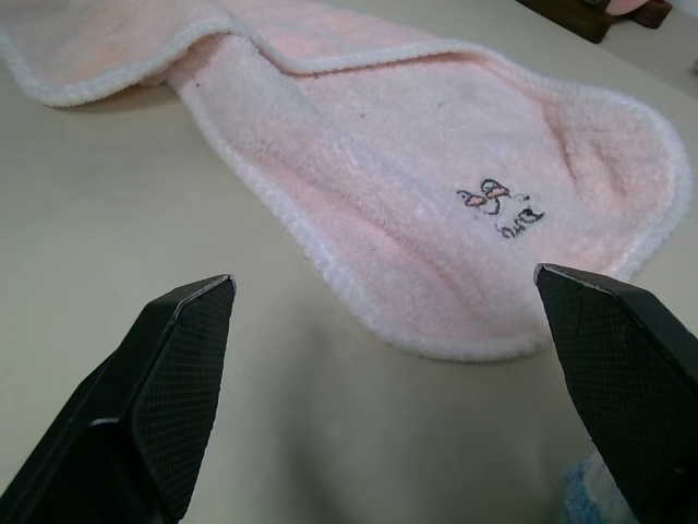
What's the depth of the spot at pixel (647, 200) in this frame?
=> 20.5 centimeters
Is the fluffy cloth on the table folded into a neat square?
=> No, it's spread out loosely with rounded ends.
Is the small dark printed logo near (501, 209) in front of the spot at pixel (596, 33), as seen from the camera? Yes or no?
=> Yes
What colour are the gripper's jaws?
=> The gripper's jaws are black.
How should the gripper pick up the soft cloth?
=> Pinch a raised fold or an edge of the cloth gently and lift it slowly so it doesn't slip or snag.
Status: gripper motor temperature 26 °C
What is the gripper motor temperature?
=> The gripper motor temperature is 26 °C.
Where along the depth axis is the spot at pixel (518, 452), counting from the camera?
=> 12.9 centimeters
